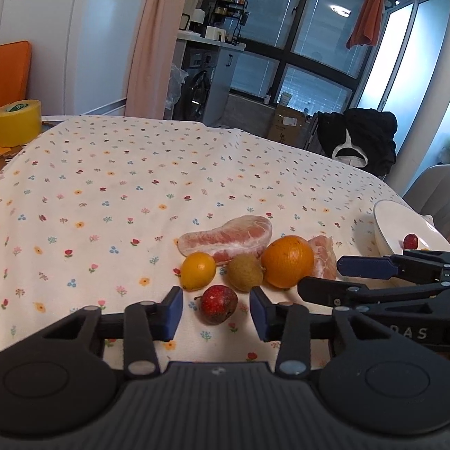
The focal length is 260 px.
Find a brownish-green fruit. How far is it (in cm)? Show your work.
Location: (244, 269)
Edges: (229, 281), (259, 263)
Span in pixels = sqrt((259 - 229)^2 + (281 - 263)^2) = 35 px
Real span: about 2.6 cm
Depth = focal length * real span / span in pixels = 260 * 2.6 / 35 = 19.3 cm
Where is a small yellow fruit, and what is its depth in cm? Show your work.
Location: (198, 271)
Edges: (198, 252), (198, 289)
Span in pixels = 289 - 252 = 37 px
Real span: about 2.6 cm
Depth = focal length * real span / span in pixels = 260 * 2.6 / 37 = 18.3 cm
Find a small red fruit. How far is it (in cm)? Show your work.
Location: (219, 300)
Edges: (203, 317), (231, 289)
Span in pixels = sqrt((231 - 203)^2 + (317 - 289)^2) = 40 px
Real span: about 2.6 cm
Depth = focal length * real span / span in pixels = 260 * 2.6 / 40 = 16.9 cm
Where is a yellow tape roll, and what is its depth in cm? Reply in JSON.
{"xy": [19, 119], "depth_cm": 25.8}
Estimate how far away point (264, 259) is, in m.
0.193
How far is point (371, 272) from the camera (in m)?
0.176
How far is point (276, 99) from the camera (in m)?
2.466
